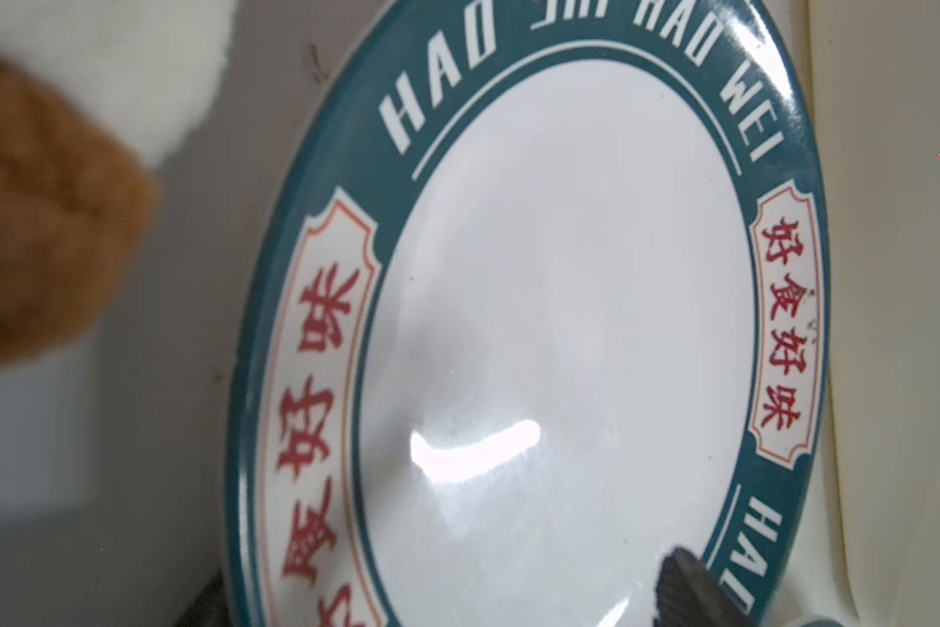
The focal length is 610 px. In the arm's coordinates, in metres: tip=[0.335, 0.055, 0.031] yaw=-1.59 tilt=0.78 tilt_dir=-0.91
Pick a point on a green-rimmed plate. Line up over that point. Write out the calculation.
Green-rimmed plate: pixel (533, 337)
Where the gripper would land: (393, 538)
Error right in the picture ≈ 0.034 m
Error up in the picture ≈ 0.029 m
Picture right, in the arm's axes = (cos(yaw), sin(yaw)) = (cos(-1.59), sin(-1.59)) = (-0.019, -1.000)
Picture up, in the arm's axes = (-sin(yaw), cos(yaw)) = (1.000, -0.019)
Move = error right * picture right + error up * picture up = 0.034 * (-0.019, -1.000) + 0.029 * (1.000, -0.019) = (0.028, -0.035) m
Goal = tip + move = (0.335, 0.055) + (0.028, -0.035) = (0.363, 0.020) m
Distance to move = sqrt(0.028^2 + (-0.035)^2) = 0.045 m
Lined up before the move (within 0.02 m)? 0.045 >= 0.02, so no
